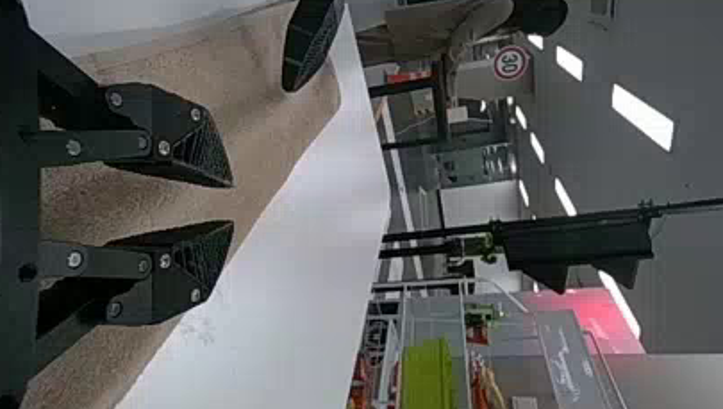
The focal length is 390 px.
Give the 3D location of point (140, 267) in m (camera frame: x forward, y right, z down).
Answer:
(0.132, -0.075, 0.021)

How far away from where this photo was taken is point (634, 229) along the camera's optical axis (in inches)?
76.99

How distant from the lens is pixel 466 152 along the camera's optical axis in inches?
315.31

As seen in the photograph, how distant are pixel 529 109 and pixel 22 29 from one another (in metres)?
7.88

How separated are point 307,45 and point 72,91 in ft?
0.98

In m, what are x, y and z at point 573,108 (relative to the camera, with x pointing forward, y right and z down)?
(5.154, 2.861, -1.299)

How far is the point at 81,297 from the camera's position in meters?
0.12

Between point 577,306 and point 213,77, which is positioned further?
point 577,306

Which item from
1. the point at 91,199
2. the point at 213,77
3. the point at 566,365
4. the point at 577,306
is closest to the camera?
the point at 91,199

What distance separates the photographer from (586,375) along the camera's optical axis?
165.1cm

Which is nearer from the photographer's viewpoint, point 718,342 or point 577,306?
point 577,306

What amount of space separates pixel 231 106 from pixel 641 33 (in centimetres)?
431.4

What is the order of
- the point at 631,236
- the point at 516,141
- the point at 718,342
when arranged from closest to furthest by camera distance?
the point at 631,236 → the point at 718,342 → the point at 516,141

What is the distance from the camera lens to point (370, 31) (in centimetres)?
222.2

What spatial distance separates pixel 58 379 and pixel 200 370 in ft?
0.37

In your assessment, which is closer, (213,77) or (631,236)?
(213,77)

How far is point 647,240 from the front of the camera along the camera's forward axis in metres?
1.93

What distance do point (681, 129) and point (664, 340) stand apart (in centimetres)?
209.9

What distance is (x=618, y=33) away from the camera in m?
3.78

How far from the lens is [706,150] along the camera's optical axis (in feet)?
9.40

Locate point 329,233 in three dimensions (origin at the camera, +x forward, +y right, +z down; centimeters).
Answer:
(54.0, -4.4, 4.0)

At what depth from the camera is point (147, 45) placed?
0.798ft

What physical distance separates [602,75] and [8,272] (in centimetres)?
517.3
